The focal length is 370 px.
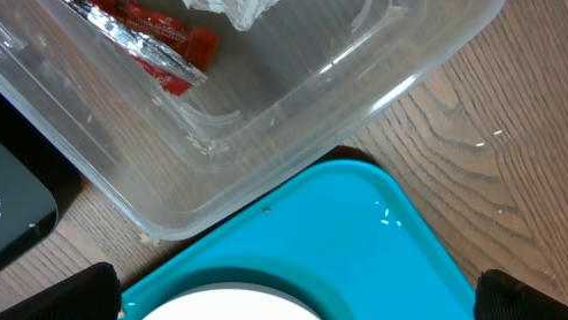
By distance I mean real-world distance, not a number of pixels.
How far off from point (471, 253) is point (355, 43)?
19.1 centimetres

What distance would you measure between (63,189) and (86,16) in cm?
12.3

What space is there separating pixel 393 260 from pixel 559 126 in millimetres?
157

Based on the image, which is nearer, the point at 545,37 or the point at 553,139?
the point at 545,37

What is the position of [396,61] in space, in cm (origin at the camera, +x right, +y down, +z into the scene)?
(7.5, -6.6, 24.6)

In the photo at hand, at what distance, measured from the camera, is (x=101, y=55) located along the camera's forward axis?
245 mm

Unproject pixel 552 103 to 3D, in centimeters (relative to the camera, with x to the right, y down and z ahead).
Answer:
(19.1, -4.0, 25.4)

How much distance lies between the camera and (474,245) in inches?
11.48

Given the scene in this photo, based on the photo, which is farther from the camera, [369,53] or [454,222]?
[454,222]

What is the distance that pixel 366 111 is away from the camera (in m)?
0.25

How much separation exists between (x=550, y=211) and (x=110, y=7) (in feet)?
1.10

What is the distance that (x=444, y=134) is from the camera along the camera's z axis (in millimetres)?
262

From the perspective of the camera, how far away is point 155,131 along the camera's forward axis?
0.859 ft

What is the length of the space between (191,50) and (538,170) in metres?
0.26

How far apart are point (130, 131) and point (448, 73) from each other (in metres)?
0.22

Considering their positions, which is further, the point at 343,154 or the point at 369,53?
the point at 343,154

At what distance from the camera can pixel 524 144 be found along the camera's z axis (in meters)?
0.26

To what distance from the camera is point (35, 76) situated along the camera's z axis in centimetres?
24.9

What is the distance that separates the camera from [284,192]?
0.27 metres

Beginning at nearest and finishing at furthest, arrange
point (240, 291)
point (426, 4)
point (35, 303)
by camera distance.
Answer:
point (35, 303) → point (426, 4) → point (240, 291)

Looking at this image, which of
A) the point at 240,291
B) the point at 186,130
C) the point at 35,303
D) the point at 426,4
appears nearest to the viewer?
the point at 35,303

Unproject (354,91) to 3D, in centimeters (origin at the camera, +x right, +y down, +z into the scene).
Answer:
(4.8, -4.7, 25.2)

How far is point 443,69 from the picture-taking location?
0.25m
